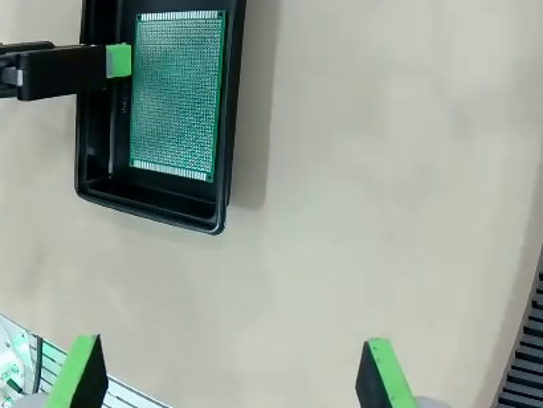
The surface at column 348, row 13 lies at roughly 26.6 cm from the camera.
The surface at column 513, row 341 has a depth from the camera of 25.5 cm.
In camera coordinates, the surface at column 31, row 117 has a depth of 41.3 cm.
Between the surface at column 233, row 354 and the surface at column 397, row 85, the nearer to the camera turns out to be the surface at column 397, row 85.
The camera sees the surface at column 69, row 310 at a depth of 43.9 cm.
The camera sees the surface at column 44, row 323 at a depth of 46.6 cm.
